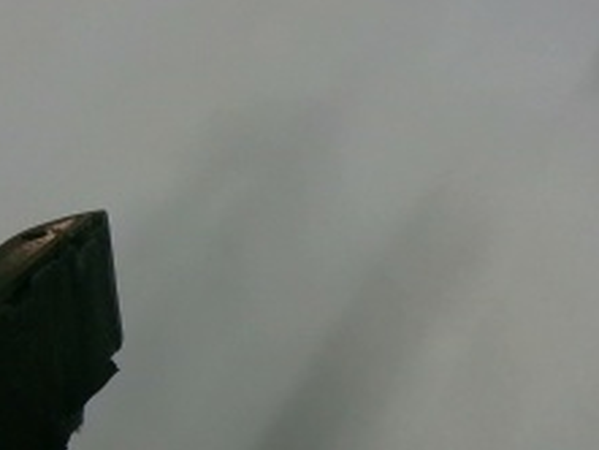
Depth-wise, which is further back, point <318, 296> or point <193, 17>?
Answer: Point <193, 17>
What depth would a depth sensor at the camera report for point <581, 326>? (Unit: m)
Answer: 0.236 m
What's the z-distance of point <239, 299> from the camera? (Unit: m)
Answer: 0.251 m
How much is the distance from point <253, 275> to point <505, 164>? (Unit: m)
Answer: 0.125 m
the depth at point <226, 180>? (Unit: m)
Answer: 0.271 m
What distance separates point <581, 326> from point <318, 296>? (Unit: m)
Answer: 0.111 m
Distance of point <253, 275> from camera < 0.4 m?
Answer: Yes
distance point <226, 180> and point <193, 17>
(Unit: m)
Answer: 0.095 m
